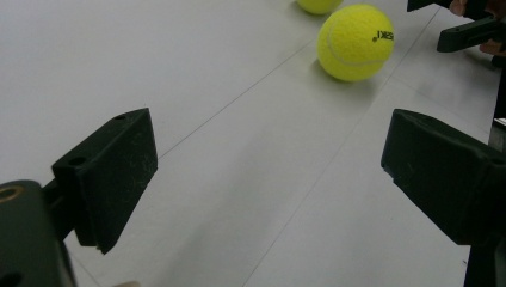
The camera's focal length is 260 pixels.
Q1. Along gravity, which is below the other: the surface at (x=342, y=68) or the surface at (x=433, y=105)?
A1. Of the surface at (x=342, y=68) and the surface at (x=433, y=105), the surface at (x=433, y=105) is lower.

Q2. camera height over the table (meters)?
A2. The camera is 0.15 m above the table.

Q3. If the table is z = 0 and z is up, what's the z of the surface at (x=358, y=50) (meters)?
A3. Relative to the table, the height of the surface at (x=358, y=50) is 0.04 m.

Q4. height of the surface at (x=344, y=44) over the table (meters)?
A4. Relative to the table, the height of the surface at (x=344, y=44) is 0.04 m.

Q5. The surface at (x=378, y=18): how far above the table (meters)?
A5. The surface at (x=378, y=18) is 0.06 m above the table.

